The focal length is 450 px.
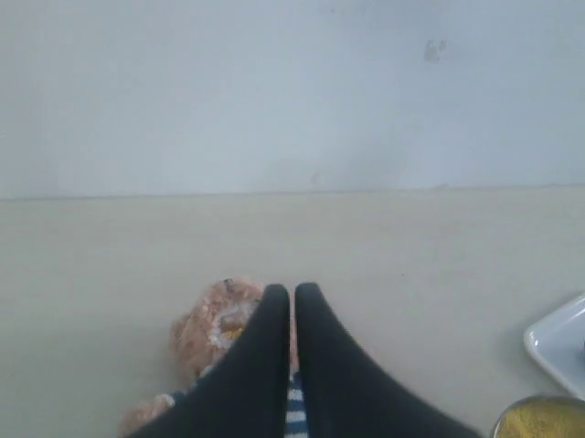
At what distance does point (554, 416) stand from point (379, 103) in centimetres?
43.9

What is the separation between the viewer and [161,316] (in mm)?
534

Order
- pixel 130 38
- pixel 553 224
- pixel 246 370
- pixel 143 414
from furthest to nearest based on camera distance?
pixel 553 224 > pixel 130 38 > pixel 143 414 > pixel 246 370

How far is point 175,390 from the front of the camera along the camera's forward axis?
459 millimetres

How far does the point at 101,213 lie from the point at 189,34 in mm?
300

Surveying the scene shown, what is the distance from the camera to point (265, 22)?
0.573 m

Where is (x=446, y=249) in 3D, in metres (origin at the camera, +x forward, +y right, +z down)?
(0.651, 0.225, 0.073)

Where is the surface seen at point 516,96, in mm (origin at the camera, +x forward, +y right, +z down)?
(681, 339, -154)

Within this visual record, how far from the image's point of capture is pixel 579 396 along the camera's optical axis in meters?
0.470

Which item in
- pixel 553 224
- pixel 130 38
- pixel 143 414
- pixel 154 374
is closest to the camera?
pixel 143 414

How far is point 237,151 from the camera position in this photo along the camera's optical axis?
687 mm

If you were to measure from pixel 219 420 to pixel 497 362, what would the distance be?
520 mm

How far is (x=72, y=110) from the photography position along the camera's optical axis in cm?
61.5

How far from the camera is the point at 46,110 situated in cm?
61.1

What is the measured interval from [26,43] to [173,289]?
0.352 metres

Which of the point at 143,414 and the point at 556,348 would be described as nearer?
the point at 143,414

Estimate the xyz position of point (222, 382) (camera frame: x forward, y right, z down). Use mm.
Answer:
(74, -11, 30)

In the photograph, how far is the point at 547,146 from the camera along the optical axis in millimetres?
748

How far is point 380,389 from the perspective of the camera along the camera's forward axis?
71mm

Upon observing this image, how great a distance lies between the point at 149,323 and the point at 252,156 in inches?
11.45

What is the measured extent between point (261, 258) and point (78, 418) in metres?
0.278

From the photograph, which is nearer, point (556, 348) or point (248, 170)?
point (556, 348)

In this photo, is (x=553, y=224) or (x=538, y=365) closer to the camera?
(x=538, y=365)
